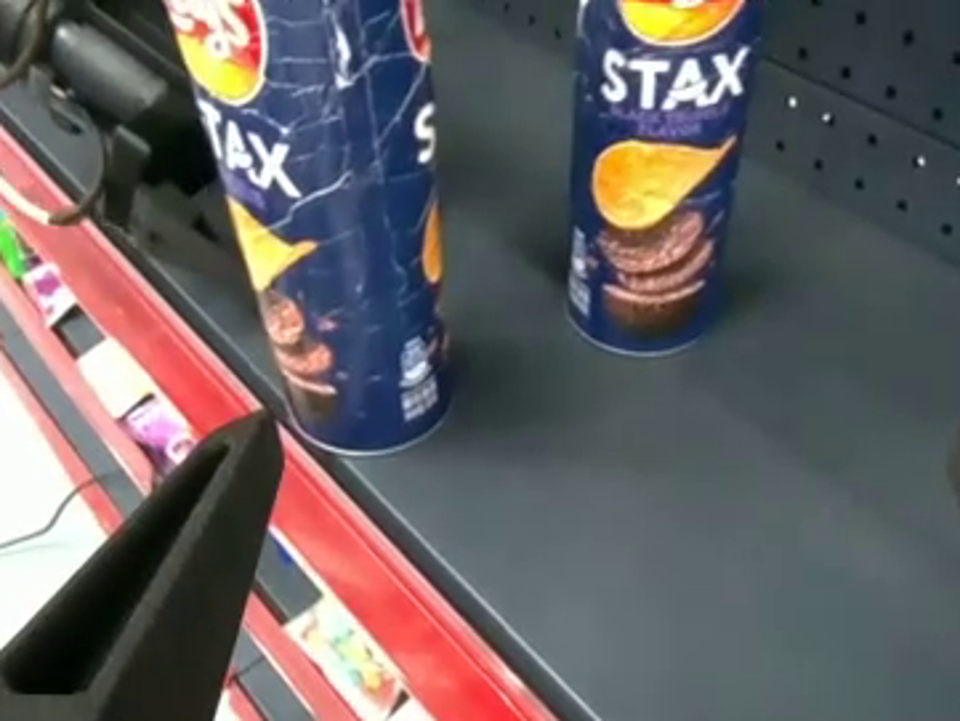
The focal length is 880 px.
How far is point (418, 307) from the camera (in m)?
0.283
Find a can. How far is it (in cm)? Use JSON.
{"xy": [668, 43], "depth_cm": 25.6}
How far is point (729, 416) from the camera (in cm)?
34.3
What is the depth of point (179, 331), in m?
0.377
